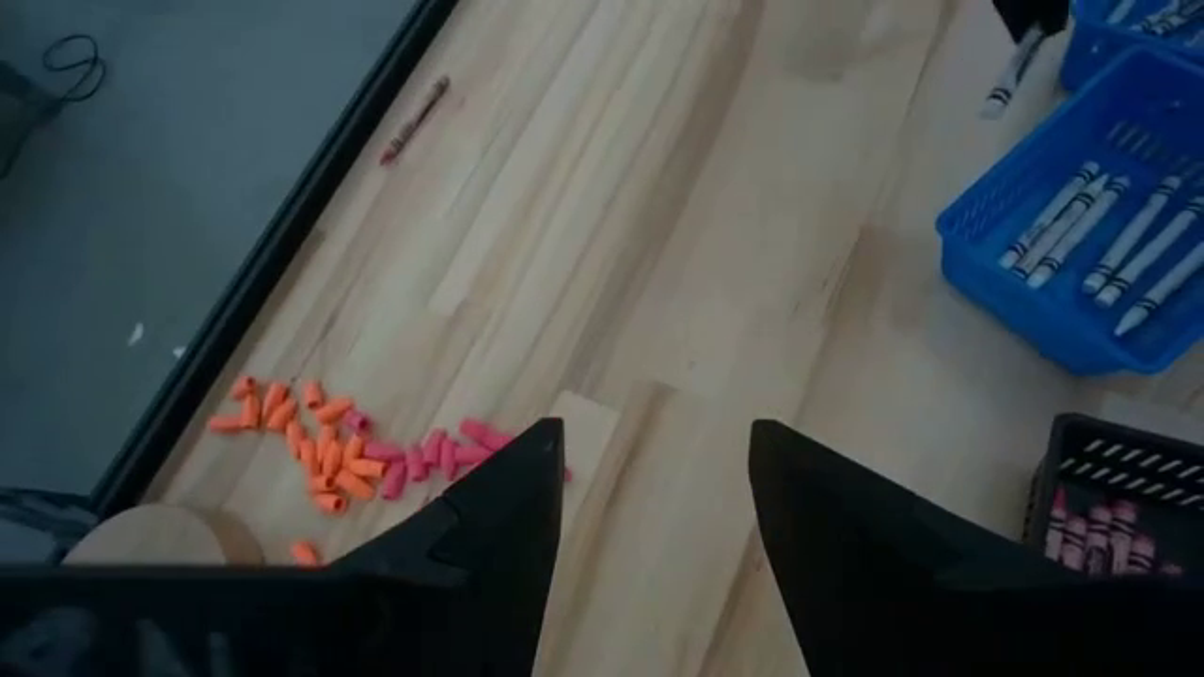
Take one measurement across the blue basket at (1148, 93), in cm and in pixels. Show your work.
Actual span ≈ 13.8 cm
Edge pixels: (1070, 102), (1070, 369)
Apparent span = 369 − 102 = 267 px
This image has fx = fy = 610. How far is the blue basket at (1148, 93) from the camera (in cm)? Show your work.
Distance from the camera = focal length × actual span ÷ apparent span = 610 × 13.8 ÷ 267 = 31.5 cm
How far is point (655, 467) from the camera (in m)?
0.35
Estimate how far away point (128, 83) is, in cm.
208.7
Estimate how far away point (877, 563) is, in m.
0.07
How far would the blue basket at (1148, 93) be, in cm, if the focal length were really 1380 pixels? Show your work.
Distance from the camera = focal length × actual span ÷ apparent span = 1380 × 13.8 ÷ 267 = 71.3 cm
